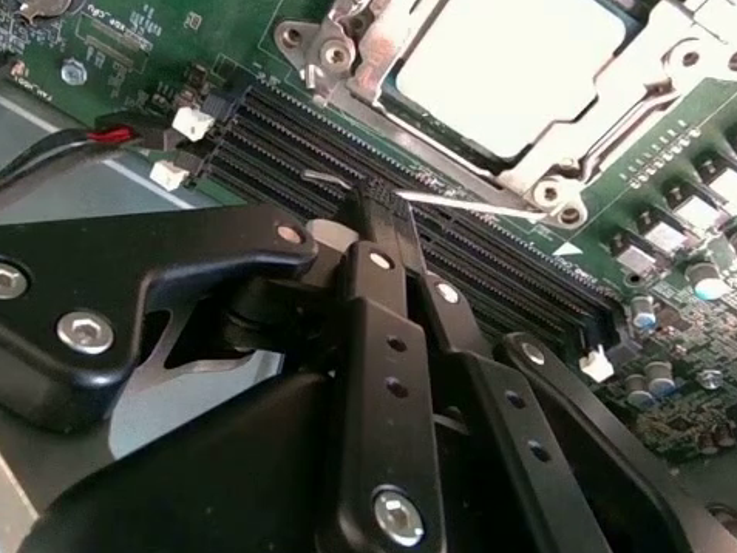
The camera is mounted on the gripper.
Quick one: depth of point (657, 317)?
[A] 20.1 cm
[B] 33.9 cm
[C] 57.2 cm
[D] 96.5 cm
[A]

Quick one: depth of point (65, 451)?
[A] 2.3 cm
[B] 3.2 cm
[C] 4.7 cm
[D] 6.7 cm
[D]

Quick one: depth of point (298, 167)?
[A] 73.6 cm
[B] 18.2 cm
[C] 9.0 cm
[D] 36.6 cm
[B]

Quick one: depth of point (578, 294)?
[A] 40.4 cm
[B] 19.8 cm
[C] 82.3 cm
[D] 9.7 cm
[B]

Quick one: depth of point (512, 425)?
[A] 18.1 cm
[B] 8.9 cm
[B]

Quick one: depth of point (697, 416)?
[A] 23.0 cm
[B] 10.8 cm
[A]

